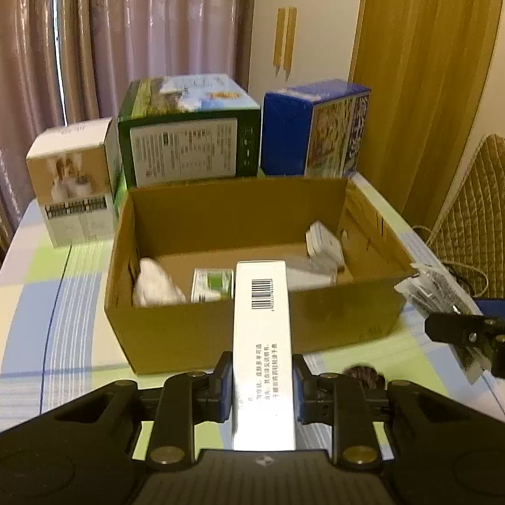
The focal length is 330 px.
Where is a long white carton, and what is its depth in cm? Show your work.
Pixel: (260, 327)
Opposite edges: (232, 356), (292, 355)
Apparent size = sqrt((292 - 232)^2 + (356 - 355)^2) = 60 px
Actual size ≈ 2.6 cm
Depth = focal length * actual size / apparent size = 330 * 2.6 / 60 = 14.3 cm
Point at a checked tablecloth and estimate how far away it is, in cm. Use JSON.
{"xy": [30, 318], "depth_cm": 40.5}
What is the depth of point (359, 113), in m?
0.628
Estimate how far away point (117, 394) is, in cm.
8.6
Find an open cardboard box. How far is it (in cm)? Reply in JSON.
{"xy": [203, 336], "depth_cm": 33.4}
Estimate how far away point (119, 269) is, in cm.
33.9
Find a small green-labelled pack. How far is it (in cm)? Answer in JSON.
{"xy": [214, 285], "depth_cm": 44.4}
